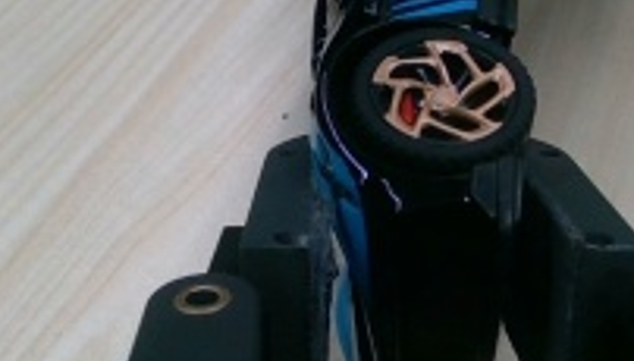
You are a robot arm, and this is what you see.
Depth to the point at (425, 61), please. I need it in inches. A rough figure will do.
Close to 3 inches.
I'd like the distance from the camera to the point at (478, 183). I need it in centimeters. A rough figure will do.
About 8 centimeters.
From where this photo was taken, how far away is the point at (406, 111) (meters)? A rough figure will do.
The depth is 0.08 meters.
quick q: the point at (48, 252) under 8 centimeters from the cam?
No.
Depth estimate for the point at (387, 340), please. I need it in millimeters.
Maybe 81 millimeters.
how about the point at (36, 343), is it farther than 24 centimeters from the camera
No.
